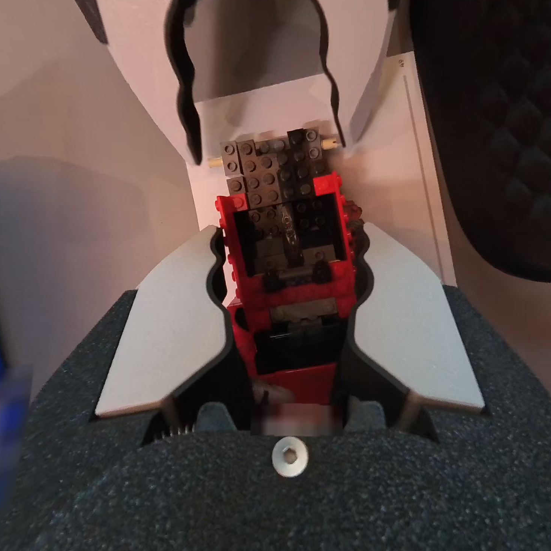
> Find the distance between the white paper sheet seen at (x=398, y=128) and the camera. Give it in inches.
5.7 inches
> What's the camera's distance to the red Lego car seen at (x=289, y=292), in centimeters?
14.6 centimeters
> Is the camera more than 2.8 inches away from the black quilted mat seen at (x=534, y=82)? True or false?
true
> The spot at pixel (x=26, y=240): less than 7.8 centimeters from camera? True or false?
false
